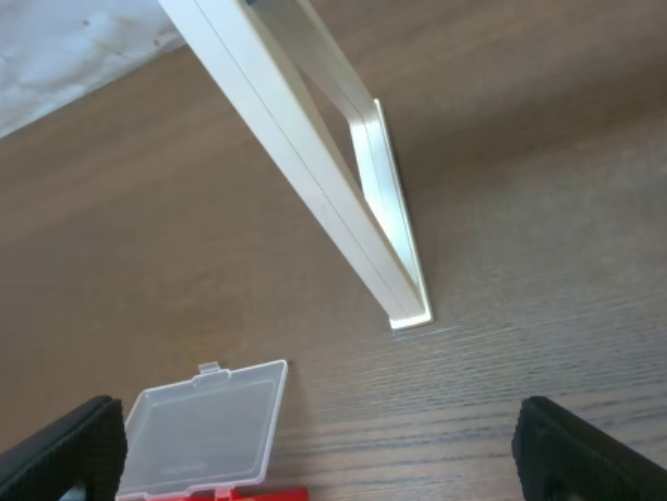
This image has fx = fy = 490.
Query: Which is further into the scene, the stand located at (x=336, y=176) or the spot at pixel (x=516, y=183)?
Result: the spot at pixel (x=516, y=183)
Query: Which is further into the scene, the spot at pixel (x=27, y=281) or the spot at pixel (x=505, y=209)?
Result: the spot at pixel (x=27, y=281)
Query: Which is further into the scene, the spot at pixel (x=457, y=48) or the spot at pixel (x=255, y=447)?
Result: the spot at pixel (x=457, y=48)
